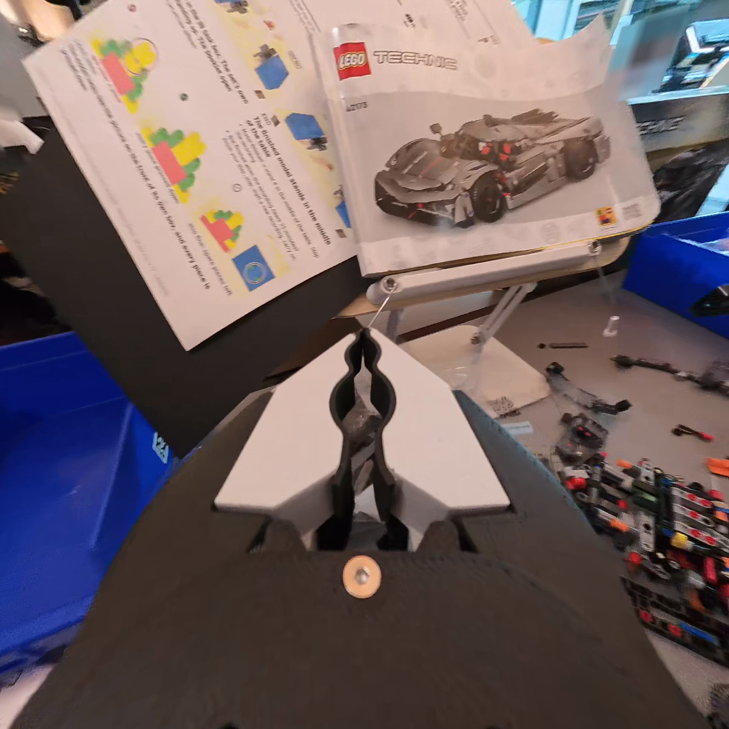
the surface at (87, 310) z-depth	26.0 cm
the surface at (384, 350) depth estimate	11.5 cm
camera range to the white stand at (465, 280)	25.2 cm
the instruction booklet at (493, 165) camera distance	26.0 cm
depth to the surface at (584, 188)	27.7 cm
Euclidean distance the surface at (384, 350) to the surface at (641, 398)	41.0 cm
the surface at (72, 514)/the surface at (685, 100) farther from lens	the surface at (685, 100)
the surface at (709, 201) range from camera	265.2 cm
